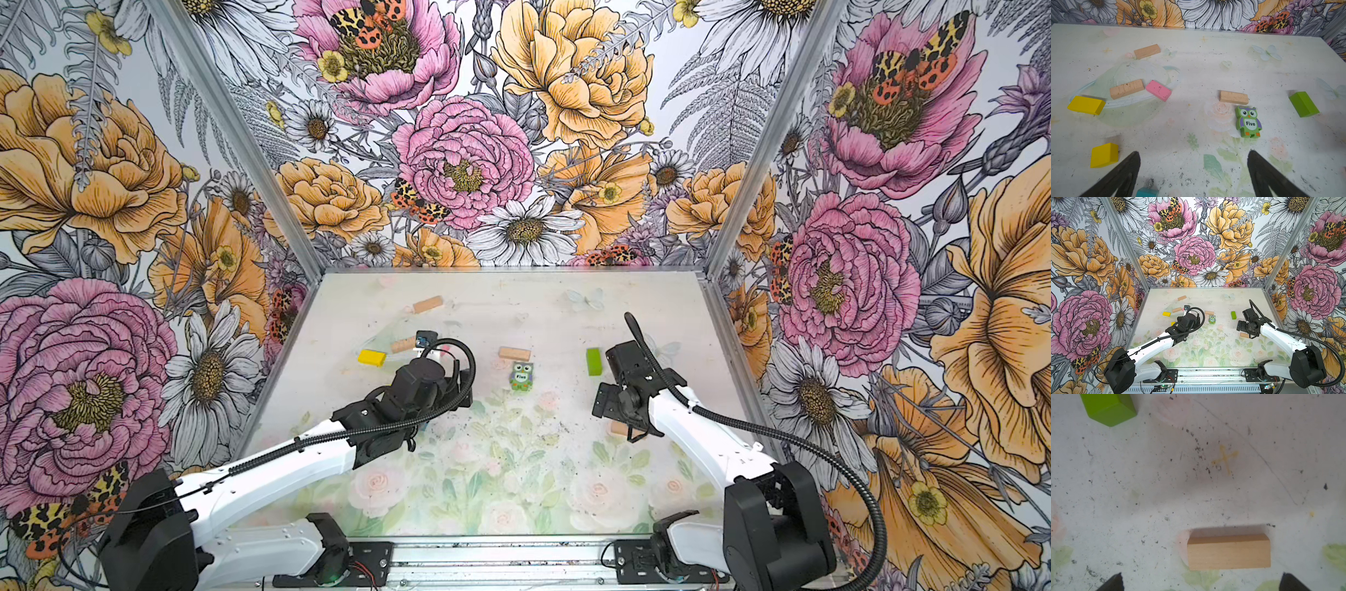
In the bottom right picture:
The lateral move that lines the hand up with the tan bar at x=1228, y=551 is 1 inch to the right.
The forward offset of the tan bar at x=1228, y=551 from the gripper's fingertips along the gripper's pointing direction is 2 inches.
